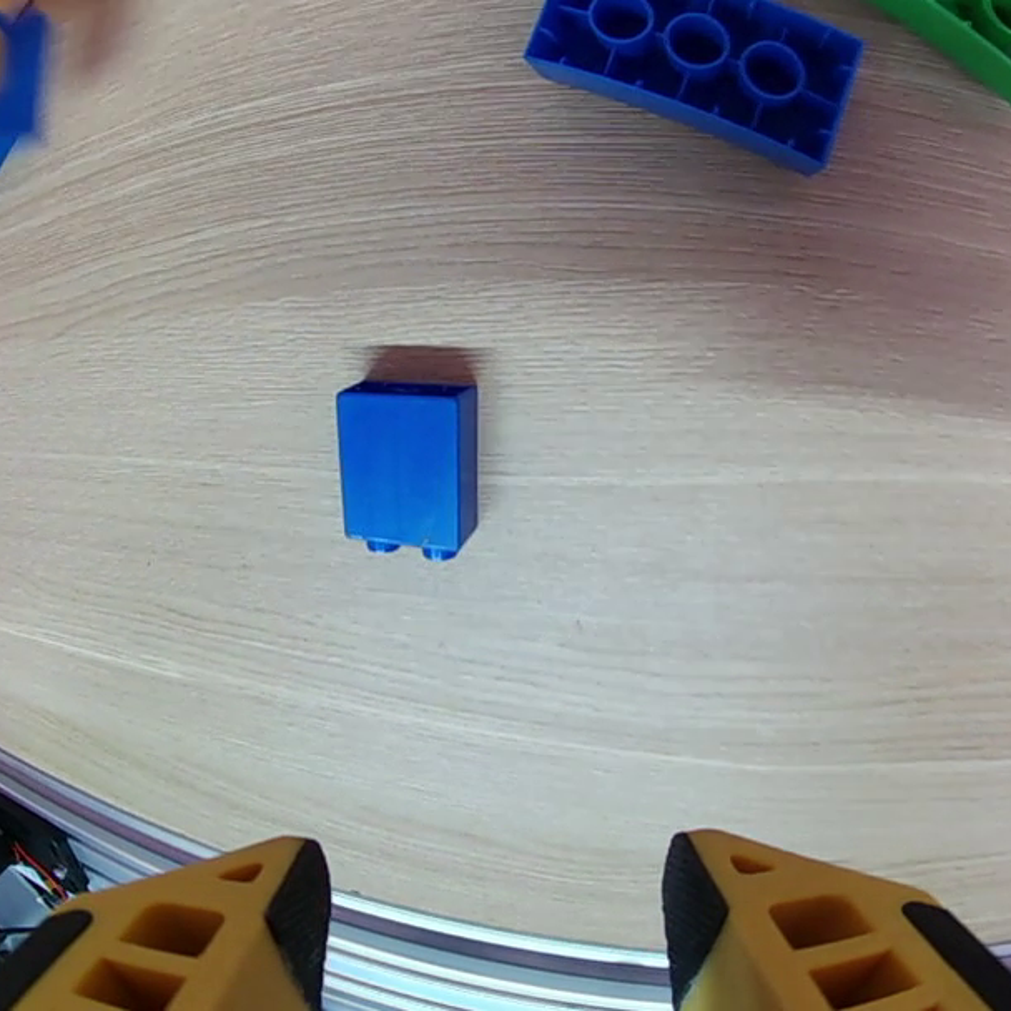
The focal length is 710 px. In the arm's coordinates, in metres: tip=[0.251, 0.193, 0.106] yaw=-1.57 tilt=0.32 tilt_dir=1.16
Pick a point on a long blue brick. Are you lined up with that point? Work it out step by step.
Long blue brick: at (697, 67)
Going straight down, the gripper lands at: (604, 586)
Gap right in the image: about 0.020 m
Gap up in the image: about 0.122 m
Image right, in the arm's axes = (cos(yaw), sin(yaw)) = (cos(-1.57), sin(-1.57)) = (0.001, -1.000)
Image up, in the arm's axes = (-sin(yaw), cos(yaw)) = (1.000, 0.001)
Move = gap right * image right + gap up * image up = 0.020 * (0.001, -1.000) + 0.122 * (1.000, 0.001) = (0.122, -0.020) m
New position = tip + move = (0.251, 0.193) + (0.122, -0.020) = (0.373, 0.173) m
Distance to move = sqrt(0.122^2 + (-0.020)^2) = 0.124 m
Lined up (within 0.02 m)? 0.124 >= 0.02, so no
